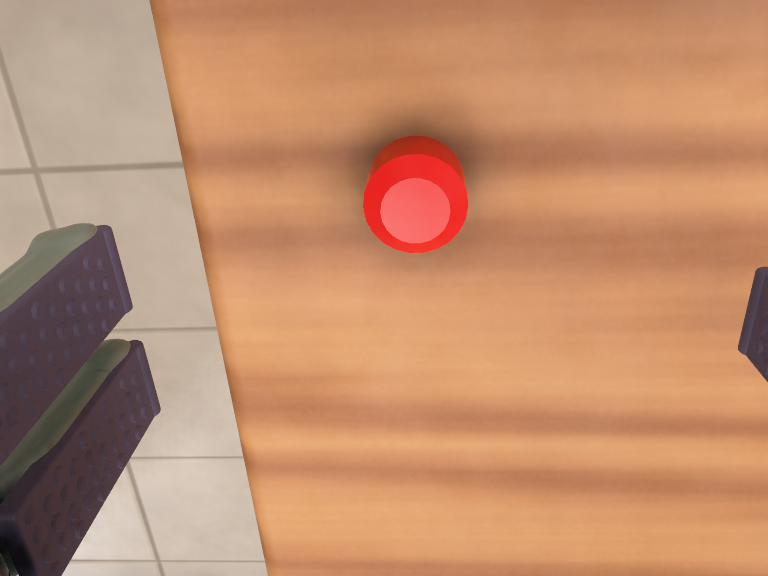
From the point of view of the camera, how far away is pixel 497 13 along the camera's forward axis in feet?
0.554

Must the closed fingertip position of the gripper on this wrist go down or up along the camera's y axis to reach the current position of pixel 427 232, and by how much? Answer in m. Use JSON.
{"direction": "up", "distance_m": 0.020}

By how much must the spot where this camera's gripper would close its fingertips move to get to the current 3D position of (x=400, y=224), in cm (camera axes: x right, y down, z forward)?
(-0.5, -2.2, 4.1)

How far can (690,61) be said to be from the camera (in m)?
0.172

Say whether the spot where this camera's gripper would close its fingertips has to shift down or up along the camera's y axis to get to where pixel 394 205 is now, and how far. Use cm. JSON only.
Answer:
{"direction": "up", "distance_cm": 2.7}

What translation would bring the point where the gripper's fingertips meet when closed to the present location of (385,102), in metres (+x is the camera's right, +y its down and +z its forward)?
(-0.009, -0.056, 0.048)

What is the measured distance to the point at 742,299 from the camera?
0.667 feet

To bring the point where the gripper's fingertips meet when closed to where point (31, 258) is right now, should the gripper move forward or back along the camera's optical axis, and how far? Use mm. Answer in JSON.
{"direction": "back", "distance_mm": 20}

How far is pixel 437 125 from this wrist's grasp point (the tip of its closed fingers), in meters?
0.072

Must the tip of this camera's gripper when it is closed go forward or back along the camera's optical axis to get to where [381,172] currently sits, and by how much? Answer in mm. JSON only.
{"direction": "forward", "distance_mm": 39}

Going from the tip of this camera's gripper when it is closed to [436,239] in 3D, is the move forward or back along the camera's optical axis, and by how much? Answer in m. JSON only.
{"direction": "forward", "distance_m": 0.044}

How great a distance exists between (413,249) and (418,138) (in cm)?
3.1

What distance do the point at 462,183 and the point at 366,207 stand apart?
26 millimetres

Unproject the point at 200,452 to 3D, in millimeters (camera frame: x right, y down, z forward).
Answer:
(-365, 327, 1314)

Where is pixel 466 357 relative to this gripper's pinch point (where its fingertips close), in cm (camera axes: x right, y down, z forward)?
(1.8, 1.8, 8.6)

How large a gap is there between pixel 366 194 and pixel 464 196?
2.6 centimetres

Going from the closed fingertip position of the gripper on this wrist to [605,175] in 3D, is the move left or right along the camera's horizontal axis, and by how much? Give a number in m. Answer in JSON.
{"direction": "right", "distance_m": 0.053}

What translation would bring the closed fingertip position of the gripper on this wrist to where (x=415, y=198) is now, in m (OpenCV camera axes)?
(-0.002, -0.028, 0.038)

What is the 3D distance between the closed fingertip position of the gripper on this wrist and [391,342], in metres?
0.086

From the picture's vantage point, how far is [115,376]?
12.7cm
